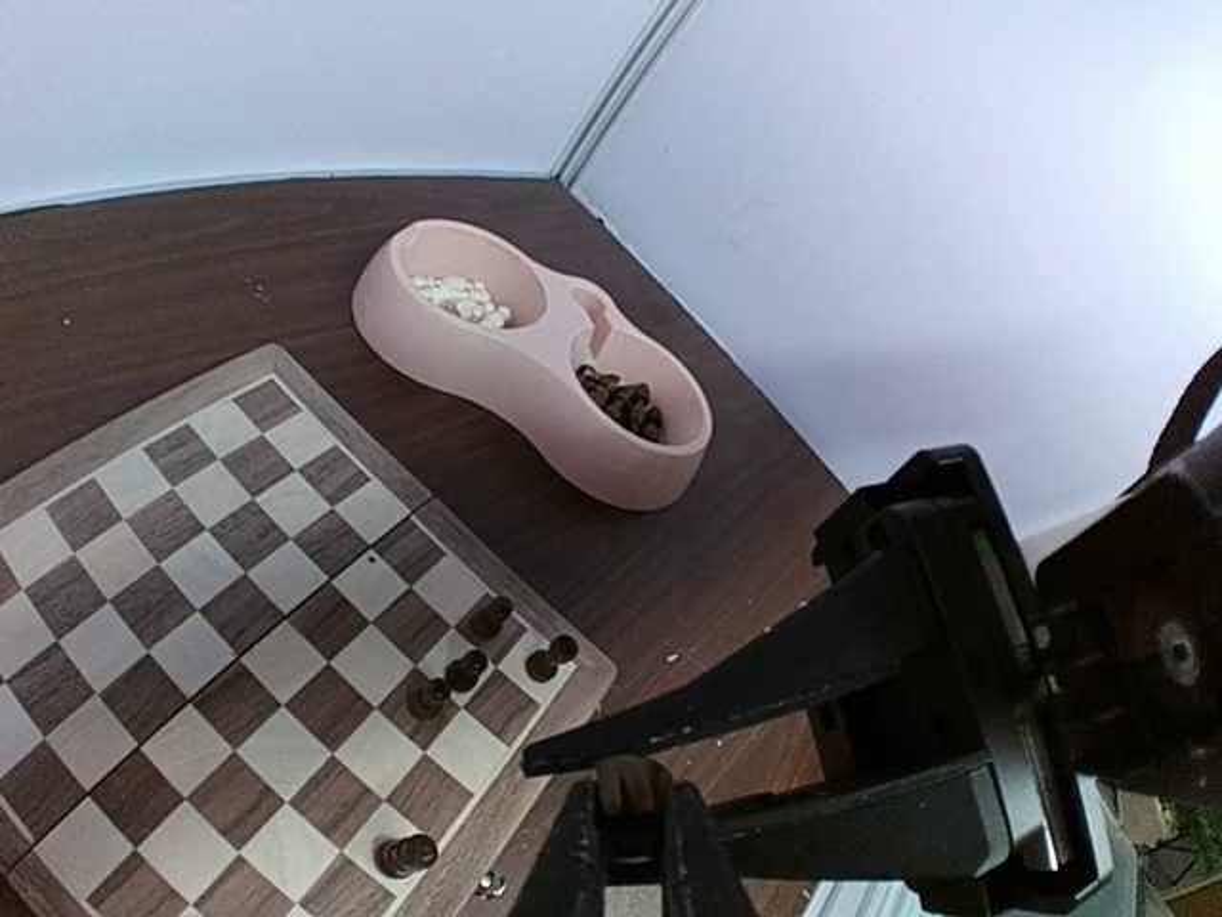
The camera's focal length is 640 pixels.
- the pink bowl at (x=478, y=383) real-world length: 11.3 inches
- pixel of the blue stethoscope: No blue stethoscope in this image
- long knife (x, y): Can't see any long knife
